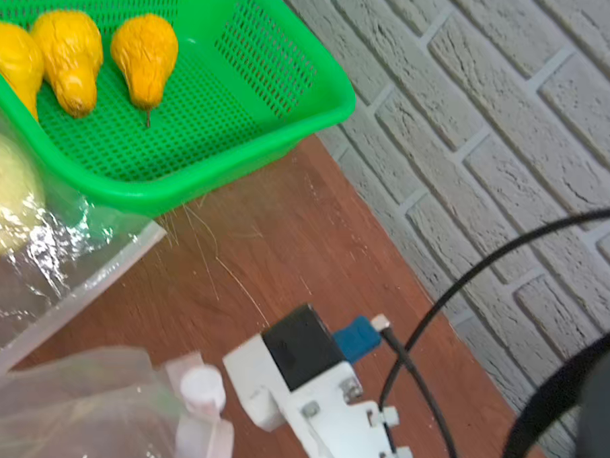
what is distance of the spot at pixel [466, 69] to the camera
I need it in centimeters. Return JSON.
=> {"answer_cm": 53.9}
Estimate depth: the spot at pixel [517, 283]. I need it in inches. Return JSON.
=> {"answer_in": 21.3}
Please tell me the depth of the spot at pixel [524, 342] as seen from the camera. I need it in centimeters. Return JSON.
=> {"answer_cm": 54.4}
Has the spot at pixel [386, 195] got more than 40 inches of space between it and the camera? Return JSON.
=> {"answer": false}
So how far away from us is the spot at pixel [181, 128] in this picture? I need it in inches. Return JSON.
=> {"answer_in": 19.4}
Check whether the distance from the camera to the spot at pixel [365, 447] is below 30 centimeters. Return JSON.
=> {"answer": true}
